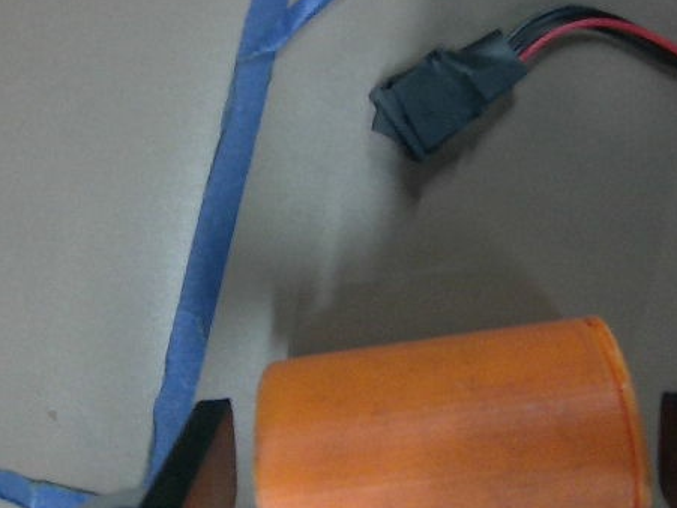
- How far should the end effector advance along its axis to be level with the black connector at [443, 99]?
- 1.4 cm or so.
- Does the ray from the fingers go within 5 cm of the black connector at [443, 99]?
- No
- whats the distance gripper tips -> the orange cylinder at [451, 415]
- approx 1.6 cm
